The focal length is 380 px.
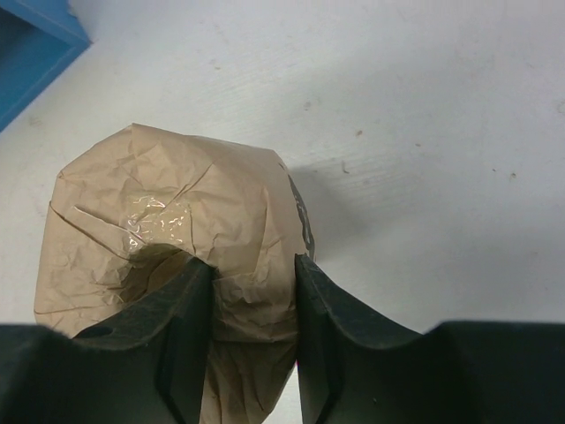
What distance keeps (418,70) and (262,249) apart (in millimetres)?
221

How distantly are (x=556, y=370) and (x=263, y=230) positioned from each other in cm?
9.2

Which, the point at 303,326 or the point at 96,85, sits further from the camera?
the point at 96,85

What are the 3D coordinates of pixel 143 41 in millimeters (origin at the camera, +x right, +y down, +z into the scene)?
(-127, -156, 340)

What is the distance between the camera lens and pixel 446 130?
27.5cm

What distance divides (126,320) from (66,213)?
0.211 ft

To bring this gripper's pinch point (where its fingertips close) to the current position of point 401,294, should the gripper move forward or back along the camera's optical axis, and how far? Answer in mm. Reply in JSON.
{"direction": "forward", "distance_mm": 133}

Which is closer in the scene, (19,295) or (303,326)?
(303,326)

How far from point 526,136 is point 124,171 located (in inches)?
10.14

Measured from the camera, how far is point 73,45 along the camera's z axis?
1.131 feet

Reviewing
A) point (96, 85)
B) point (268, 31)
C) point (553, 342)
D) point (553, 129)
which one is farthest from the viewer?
point (96, 85)

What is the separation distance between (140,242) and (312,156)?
0.198 metres

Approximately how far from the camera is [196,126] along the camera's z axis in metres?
0.326

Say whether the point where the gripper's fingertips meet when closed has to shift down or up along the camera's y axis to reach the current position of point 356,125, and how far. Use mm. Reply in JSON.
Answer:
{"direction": "up", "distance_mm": 83}

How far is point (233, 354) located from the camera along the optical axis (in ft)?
0.396

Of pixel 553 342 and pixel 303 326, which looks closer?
pixel 553 342

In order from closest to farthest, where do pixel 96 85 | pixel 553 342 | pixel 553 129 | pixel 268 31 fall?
pixel 553 342 < pixel 553 129 < pixel 268 31 < pixel 96 85

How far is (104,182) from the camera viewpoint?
12.3 centimetres

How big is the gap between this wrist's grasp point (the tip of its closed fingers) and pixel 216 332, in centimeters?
3.6

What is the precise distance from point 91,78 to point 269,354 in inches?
13.51

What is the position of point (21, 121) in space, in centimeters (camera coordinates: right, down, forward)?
(-27.1, -9.4, 37.8)

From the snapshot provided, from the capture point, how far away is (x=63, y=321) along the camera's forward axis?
129 mm

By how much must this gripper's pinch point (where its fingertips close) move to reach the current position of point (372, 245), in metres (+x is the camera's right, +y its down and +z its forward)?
(0.078, 0.006, 0.138)

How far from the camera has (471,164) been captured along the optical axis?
270mm

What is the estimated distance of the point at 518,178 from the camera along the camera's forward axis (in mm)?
263

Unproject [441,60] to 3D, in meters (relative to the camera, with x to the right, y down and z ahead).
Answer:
(0.112, -0.107, 0.275)

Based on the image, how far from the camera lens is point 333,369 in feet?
0.231
